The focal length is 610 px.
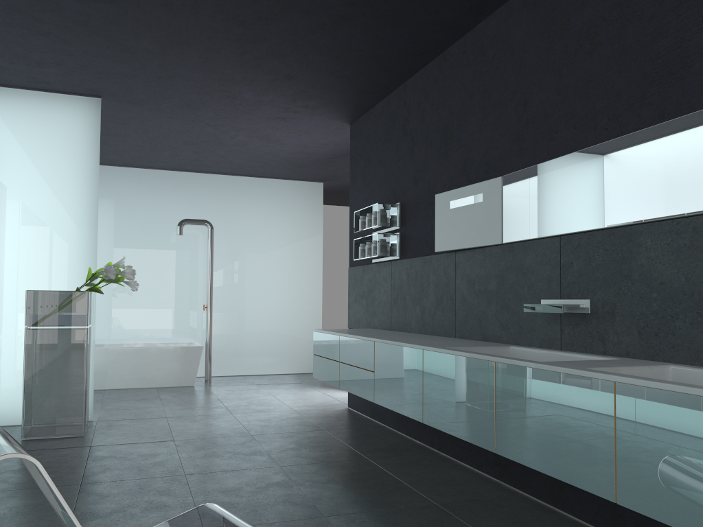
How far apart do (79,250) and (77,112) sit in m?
1.60

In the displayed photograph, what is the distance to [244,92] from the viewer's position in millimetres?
6957

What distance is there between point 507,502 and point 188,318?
315 inches

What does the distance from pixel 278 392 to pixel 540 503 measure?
18.8 ft

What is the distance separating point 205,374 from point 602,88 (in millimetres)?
8311

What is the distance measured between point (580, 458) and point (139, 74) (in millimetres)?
5716

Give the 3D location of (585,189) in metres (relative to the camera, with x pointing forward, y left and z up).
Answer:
(3.89, -1.50, 0.56)

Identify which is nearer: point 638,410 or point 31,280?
point 638,410

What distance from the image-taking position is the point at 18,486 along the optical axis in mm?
4568

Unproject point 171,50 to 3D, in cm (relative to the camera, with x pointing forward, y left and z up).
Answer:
(581, 171, 216)

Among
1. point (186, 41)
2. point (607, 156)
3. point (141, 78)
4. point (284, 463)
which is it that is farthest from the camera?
point (141, 78)

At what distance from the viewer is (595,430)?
2789 millimetres

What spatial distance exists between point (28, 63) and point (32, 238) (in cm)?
189

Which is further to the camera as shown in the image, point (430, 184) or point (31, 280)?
point (31, 280)

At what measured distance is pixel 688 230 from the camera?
3190 millimetres

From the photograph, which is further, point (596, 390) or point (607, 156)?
point (607, 156)

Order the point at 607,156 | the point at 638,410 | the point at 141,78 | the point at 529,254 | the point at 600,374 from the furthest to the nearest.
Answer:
1. the point at 141,78
2. the point at 529,254
3. the point at 607,156
4. the point at 600,374
5. the point at 638,410

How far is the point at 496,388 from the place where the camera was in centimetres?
354

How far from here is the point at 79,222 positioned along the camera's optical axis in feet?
23.1

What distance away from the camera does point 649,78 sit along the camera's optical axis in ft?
11.4

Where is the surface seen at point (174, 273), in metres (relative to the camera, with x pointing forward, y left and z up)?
(11.06, 3.23, 0.06)

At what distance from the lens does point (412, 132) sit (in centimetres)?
639

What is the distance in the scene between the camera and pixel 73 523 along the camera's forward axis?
7.24 ft
